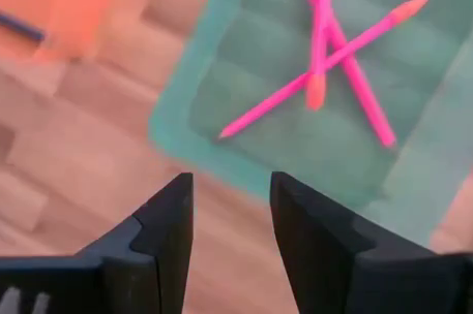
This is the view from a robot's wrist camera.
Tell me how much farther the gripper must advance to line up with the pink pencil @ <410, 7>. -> 164 mm.
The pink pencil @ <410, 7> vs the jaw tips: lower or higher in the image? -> Higher.
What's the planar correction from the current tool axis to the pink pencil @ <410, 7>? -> 139 mm right, 54 mm up.
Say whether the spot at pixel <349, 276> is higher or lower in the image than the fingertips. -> Lower.
